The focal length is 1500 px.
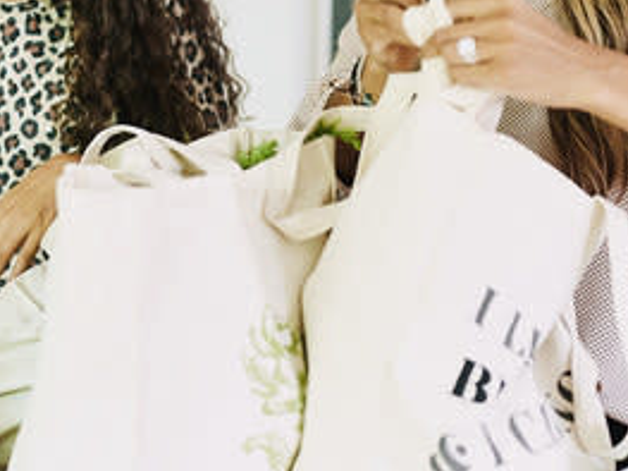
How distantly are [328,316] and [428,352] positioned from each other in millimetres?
87

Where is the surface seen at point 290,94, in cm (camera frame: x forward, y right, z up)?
(391, -6, 37)

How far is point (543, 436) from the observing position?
1107 mm

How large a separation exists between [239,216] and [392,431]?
182 millimetres

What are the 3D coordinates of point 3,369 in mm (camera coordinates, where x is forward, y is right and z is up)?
(1241, -257, -111)

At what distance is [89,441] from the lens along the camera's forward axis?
1029 mm

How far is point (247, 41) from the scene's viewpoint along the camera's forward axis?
12.6 ft

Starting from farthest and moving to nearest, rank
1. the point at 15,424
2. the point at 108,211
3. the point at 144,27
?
the point at 144,27, the point at 15,424, the point at 108,211

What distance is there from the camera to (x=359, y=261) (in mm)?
1064

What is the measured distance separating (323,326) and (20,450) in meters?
0.23

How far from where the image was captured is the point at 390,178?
1.05 metres

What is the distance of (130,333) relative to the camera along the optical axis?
1012 mm

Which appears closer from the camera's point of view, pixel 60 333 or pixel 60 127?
pixel 60 333

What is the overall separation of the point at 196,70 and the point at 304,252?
0.55 m

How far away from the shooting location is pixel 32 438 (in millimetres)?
1052

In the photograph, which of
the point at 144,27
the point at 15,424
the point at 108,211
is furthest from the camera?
the point at 144,27

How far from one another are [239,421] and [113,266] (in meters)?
0.16

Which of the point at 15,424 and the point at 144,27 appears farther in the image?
the point at 144,27

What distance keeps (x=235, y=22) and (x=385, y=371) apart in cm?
289

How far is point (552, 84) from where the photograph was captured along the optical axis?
3.77 feet

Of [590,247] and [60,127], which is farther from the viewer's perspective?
[60,127]

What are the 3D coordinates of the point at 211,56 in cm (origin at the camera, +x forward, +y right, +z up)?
(167, -11, 20)

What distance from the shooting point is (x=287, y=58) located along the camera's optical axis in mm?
3848
